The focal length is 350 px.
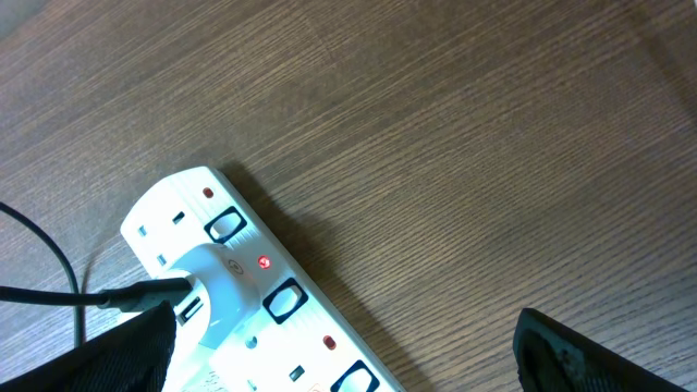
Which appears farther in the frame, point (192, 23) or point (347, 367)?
point (192, 23)

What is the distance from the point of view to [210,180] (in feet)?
0.686

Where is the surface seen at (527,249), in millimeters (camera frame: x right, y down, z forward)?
(95, 28, 182)

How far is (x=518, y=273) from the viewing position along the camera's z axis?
0.596 feet

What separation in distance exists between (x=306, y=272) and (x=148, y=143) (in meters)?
0.147

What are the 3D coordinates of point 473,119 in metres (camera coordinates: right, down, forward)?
(0.072, -0.043, 0.199)

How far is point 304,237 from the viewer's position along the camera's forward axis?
211 mm

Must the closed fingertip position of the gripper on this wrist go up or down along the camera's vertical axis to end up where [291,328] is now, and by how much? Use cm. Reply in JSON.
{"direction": "down", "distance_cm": 3.3}

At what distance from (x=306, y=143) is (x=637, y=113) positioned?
18.0 centimetres

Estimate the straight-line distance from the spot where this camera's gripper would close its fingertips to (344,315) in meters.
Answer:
0.108

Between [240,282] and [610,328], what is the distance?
179 mm

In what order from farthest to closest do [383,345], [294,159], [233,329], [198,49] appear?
[198,49] → [294,159] → [383,345] → [233,329]

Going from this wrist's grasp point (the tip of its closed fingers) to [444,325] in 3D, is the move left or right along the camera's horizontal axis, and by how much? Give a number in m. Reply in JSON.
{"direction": "right", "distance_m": 0.053}

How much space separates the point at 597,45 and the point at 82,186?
343mm

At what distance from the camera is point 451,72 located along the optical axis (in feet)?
0.674

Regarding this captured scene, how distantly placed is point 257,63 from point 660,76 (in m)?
0.230

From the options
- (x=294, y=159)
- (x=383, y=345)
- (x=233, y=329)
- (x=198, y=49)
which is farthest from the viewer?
(x=198, y=49)

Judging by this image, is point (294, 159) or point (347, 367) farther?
point (294, 159)

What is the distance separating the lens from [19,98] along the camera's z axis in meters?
0.283

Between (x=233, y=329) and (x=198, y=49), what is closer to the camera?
(x=233, y=329)

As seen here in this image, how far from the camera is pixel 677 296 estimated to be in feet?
0.541

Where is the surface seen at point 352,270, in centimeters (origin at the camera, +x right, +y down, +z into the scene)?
(0.4, 4.3, 20.1)

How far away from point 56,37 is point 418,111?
0.299m

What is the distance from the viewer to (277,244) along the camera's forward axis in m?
0.203

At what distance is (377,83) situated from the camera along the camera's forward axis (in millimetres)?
215

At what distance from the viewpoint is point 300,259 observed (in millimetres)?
209

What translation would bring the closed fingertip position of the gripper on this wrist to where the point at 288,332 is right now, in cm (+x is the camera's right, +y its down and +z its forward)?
(-2.9, 3.5, 8.5)
